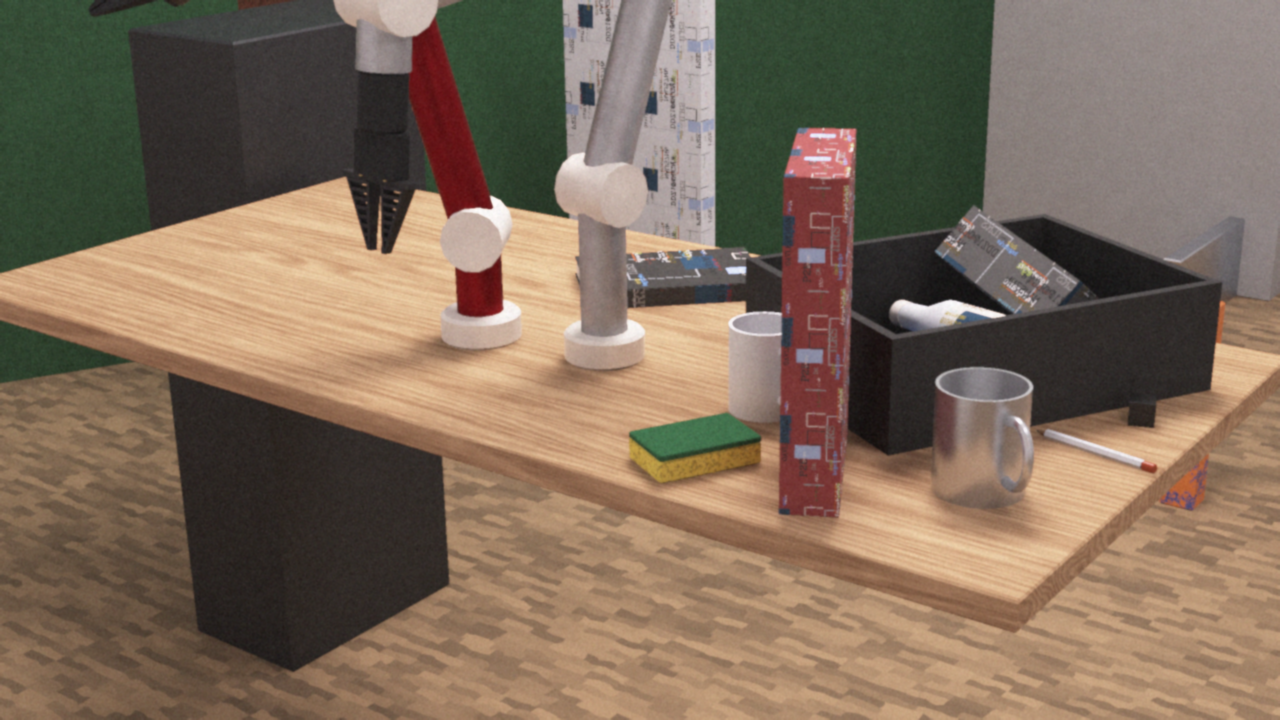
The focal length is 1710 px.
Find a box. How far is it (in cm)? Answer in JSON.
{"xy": [1008, 267], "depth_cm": 185.0}
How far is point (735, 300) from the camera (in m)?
2.117
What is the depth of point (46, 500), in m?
3.644
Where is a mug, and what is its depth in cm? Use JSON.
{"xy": [755, 366], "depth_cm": 172.9}
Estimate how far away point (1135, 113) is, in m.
4.852
